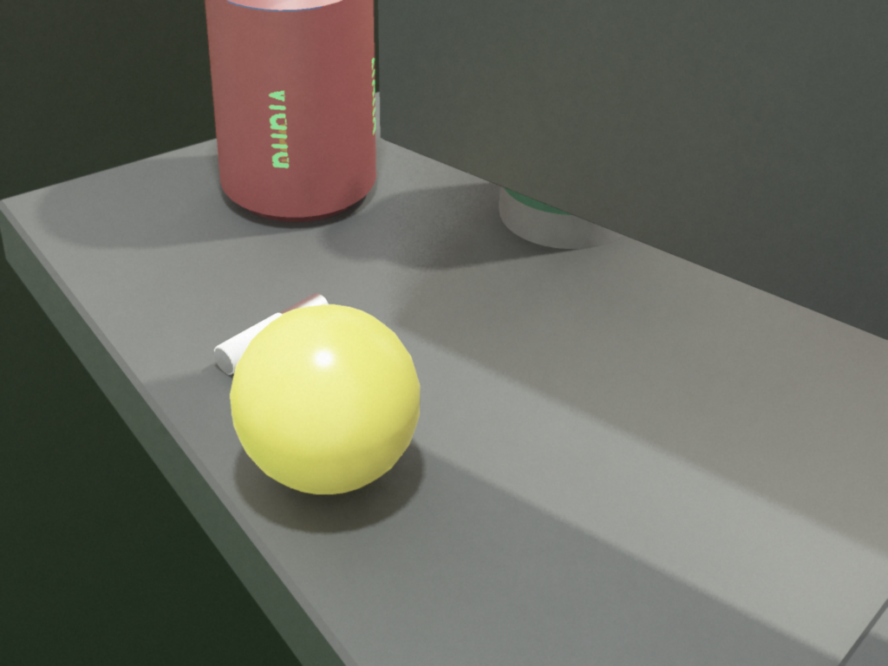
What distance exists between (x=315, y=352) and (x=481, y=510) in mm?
73

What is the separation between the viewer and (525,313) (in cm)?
56.6

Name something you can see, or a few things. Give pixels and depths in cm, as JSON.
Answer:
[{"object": "ball", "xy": [325, 399], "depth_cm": 45.3}]

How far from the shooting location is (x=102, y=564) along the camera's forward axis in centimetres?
112.6

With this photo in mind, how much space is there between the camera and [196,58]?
0.953m

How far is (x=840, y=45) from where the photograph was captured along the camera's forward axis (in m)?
0.387

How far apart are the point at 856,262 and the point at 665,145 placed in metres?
0.060

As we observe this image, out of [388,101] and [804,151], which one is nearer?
[804,151]

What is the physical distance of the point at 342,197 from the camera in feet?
1.985

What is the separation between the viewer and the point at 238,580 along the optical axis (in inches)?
47.68

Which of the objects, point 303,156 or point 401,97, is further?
point 303,156

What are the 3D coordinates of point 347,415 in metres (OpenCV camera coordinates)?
(-0.027, 0.023, 0.454)

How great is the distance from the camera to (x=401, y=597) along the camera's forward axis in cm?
45.5

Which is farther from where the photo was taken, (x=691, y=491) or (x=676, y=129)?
(x=691, y=491)

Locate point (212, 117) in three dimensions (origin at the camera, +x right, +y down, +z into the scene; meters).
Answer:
(-0.142, -0.132, 0.981)

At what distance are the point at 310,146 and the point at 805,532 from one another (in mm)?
229

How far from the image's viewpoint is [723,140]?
421mm

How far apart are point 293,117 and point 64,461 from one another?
1.786 feet
